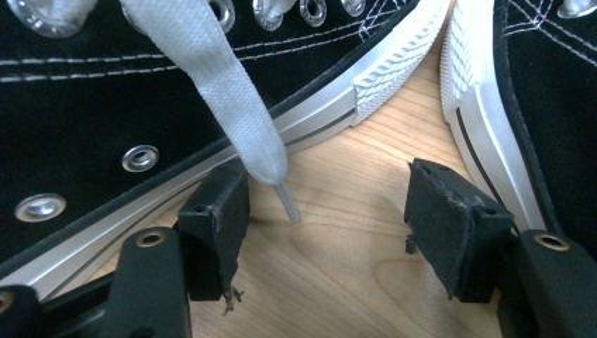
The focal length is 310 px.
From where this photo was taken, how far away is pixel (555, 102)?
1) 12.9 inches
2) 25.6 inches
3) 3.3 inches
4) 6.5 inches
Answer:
3
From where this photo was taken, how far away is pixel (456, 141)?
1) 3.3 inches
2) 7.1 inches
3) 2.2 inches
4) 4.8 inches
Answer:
4
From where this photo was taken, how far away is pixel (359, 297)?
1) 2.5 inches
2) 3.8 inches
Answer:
2
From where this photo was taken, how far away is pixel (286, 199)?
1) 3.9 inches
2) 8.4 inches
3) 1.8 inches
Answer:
1
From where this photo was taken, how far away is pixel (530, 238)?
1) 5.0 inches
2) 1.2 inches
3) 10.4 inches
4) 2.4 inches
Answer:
4
